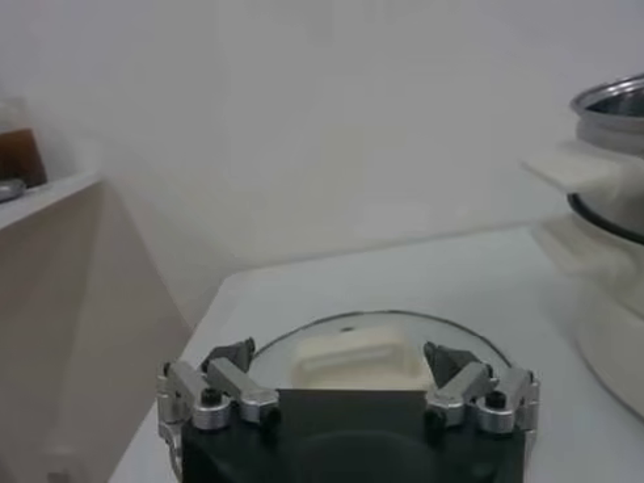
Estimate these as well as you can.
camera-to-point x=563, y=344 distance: 15.2 inches
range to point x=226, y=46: 23.3 inches
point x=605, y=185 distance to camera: 9.6 inches
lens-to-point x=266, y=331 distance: 20.5 inches
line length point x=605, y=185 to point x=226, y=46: 20.1 inches
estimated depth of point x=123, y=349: 31.6 inches
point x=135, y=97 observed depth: 24.7 inches
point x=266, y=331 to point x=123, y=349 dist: 16.7 inches
